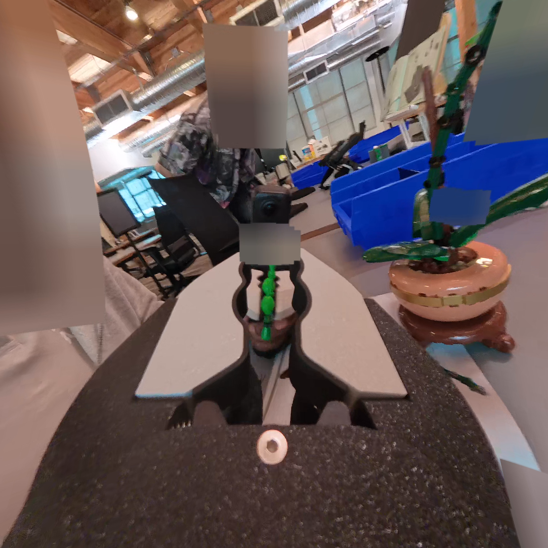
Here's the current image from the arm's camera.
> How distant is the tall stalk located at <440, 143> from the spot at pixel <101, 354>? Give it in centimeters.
37.5 cm
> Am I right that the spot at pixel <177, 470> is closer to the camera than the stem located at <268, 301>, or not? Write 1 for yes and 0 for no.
1
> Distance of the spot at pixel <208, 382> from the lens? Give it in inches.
2.5 in
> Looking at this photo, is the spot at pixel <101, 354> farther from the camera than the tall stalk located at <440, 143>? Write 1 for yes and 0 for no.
1
